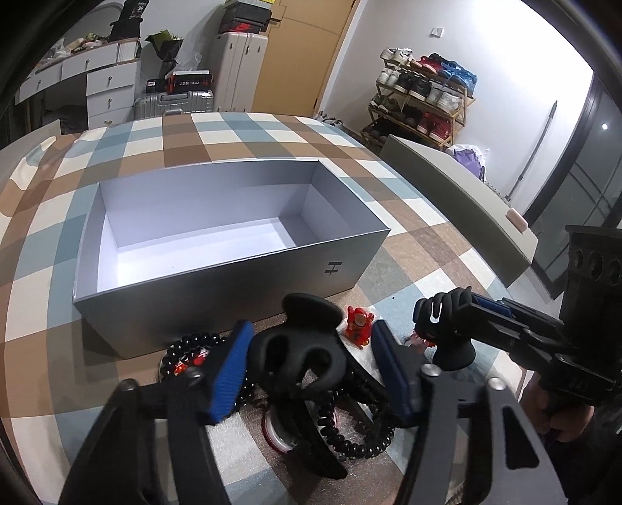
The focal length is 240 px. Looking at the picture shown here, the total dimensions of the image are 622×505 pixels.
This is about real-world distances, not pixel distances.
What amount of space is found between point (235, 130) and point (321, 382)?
1.390 feet

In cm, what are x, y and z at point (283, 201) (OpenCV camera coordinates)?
(-2.5, -5.8, 21.2)

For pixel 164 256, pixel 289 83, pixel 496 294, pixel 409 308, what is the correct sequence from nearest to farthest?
pixel 164 256, pixel 409 308, pixel 496 294, pixel 289 83

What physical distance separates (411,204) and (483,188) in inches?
14.29

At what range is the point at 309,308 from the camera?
0.360ft

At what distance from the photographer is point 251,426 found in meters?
0.107

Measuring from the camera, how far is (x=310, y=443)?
9.6 cm

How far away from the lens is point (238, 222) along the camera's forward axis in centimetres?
20.3

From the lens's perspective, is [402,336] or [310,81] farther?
[310,81]

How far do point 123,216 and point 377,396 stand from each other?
209 mm

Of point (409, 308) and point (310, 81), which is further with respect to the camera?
point (310, 81)

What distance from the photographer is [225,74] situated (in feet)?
3.504

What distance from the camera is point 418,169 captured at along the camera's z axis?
451 millimetres

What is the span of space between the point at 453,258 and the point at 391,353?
26.0cm

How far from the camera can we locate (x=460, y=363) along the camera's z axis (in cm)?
11.9

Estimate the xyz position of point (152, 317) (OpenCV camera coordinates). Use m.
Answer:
(-0.076, 0.025, 0.094)

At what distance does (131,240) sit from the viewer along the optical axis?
0.151 meters

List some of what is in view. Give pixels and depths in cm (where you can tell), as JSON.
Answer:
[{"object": "open silver box", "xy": [194, 311], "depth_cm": 10.8}, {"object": "black coil hair tie", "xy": [350, 439]}, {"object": "black bead bracelet", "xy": [191, 346]}, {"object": "red figure charm", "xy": [360, 321], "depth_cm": 15.5}]
